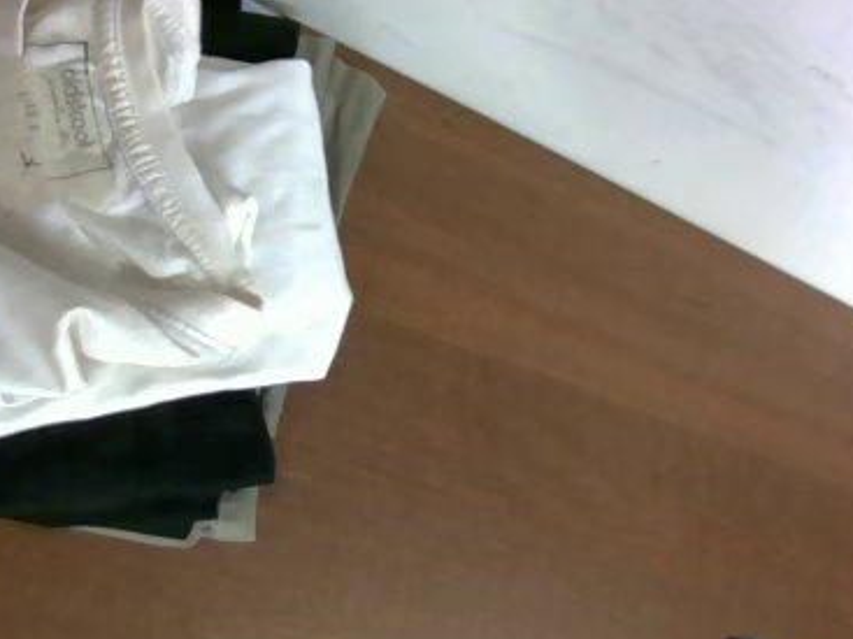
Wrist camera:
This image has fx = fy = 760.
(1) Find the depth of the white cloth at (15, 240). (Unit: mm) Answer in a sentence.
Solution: The white cloth at (15, 240) appears at a camera distance of 256 millimeters.
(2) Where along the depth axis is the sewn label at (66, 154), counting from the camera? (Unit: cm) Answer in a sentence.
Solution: The depth of the sewn label at (66, 154) is 26.4 centimeters.
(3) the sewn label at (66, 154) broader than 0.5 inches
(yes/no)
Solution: Yes
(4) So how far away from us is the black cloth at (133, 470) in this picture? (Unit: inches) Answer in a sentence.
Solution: From where the picture was taken, the black cloth at (133, 470) is about 12.4 inches away.
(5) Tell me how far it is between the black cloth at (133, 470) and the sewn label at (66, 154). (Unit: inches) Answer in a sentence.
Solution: distance from the black cloth at (133, 470) to the sewn label at (66, 154) is roughly 4.9 inches
